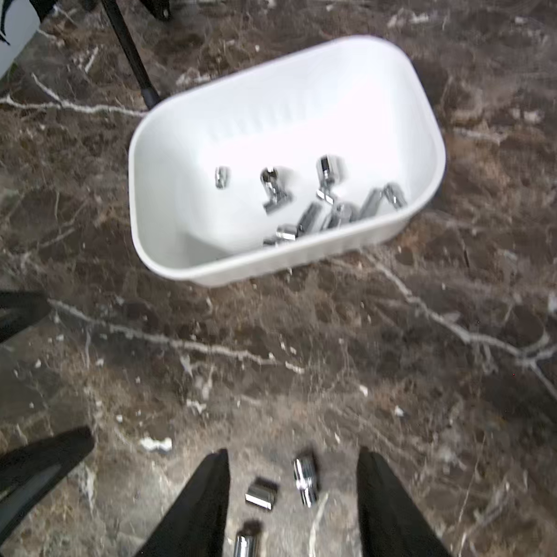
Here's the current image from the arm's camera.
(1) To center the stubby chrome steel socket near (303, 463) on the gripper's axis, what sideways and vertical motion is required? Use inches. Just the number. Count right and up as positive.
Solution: 0.4, -5.0
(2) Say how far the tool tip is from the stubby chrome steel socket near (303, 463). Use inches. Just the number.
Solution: 6.2
